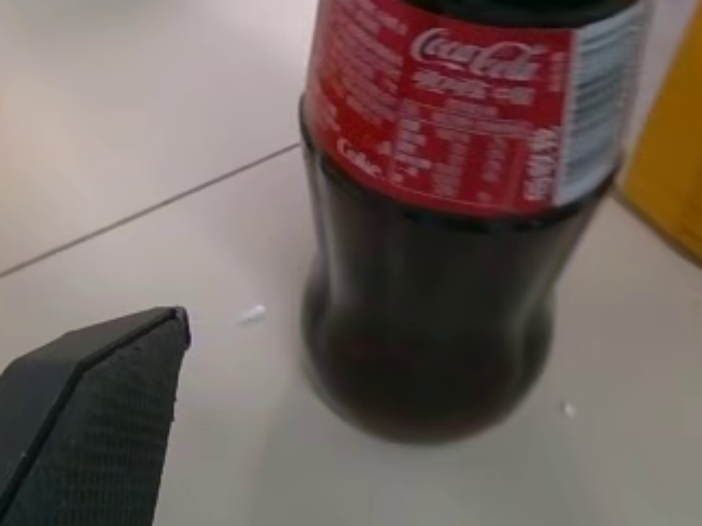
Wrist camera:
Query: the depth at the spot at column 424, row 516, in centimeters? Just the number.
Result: 17.1
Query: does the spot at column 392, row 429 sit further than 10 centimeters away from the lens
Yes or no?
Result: Yes
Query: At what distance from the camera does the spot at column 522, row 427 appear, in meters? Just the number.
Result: 0.185
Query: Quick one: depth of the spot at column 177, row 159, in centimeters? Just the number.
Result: 23.3
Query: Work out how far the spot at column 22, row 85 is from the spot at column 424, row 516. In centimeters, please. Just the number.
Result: 16.7
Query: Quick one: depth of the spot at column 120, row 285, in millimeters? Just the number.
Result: 208
